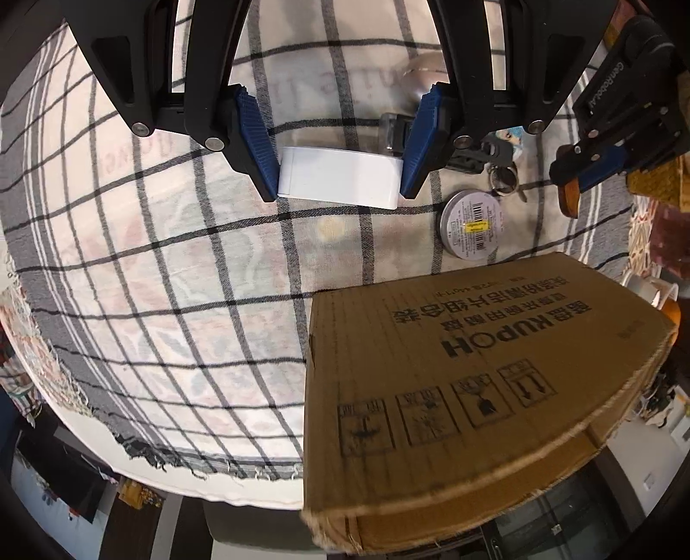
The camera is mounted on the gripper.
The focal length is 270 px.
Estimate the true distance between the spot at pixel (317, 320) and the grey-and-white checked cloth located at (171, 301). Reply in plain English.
I'd say 13.1 cm.
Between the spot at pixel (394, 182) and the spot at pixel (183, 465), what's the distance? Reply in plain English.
51.7 cm or so.
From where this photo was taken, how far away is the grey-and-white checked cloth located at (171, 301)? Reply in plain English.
It's 18.5 cm away.
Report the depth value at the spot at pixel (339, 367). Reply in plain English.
That's 10.7 cm.
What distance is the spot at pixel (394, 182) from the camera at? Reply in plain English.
Estimated at 10.2 cm.
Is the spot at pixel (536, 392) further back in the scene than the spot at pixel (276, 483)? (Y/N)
N.
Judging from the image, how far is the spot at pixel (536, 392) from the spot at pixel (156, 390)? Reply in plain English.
They're about 33.6 cm apart.
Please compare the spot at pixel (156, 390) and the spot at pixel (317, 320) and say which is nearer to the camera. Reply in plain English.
The spot at pixel (317, 320) is the nearer one.
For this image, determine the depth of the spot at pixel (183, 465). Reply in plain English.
It's roughly 29.5 cm from the lens.
